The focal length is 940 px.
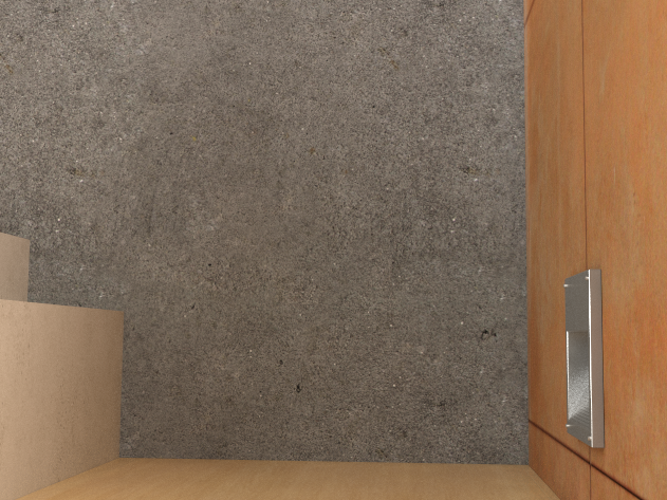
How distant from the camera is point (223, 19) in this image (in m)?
2.41

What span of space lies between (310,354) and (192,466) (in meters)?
0.39

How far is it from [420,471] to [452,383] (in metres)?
0.26

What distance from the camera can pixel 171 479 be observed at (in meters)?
1.98

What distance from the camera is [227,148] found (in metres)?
2.38

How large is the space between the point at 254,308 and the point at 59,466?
2.03 feet

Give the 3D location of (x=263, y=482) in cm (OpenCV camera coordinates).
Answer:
(-14, 48, 194)

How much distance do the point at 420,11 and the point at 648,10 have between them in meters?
1.32

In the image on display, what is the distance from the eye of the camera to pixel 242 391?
91.2 inches

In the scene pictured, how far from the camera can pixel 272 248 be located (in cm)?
235

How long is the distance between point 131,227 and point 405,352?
76 centimetres

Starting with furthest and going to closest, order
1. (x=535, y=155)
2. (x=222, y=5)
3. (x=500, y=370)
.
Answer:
(x=222, y=5)
(x=500, y=370)
(x=535, y=155)

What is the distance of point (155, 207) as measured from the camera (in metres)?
2.38

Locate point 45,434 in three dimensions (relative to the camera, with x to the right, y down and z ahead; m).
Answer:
(-0.57, 0.37, 1.86)

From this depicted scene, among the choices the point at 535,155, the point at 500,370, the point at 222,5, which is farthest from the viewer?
the point at 222,5

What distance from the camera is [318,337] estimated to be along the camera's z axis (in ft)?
7.59

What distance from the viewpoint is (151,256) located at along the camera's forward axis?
237 centimetres

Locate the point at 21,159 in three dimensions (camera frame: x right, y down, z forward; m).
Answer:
(-0.80, -0.23, 2.42)

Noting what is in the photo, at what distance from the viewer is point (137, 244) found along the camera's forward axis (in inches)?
93.4

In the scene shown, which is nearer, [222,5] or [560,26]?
[560,26]

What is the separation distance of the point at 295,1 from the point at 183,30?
298 millimetres

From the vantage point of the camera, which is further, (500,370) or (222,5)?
(222,5)

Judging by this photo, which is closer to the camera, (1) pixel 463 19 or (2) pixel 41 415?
(2) pixel 41 415
